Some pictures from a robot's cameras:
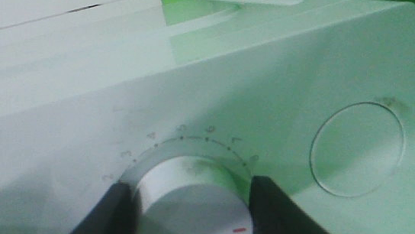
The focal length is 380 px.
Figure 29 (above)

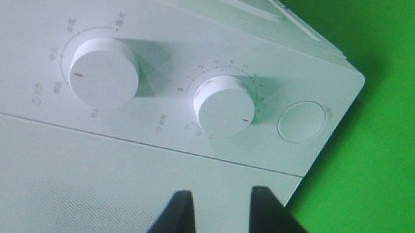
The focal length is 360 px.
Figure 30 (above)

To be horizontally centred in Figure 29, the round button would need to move left.
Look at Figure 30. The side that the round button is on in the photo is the right.
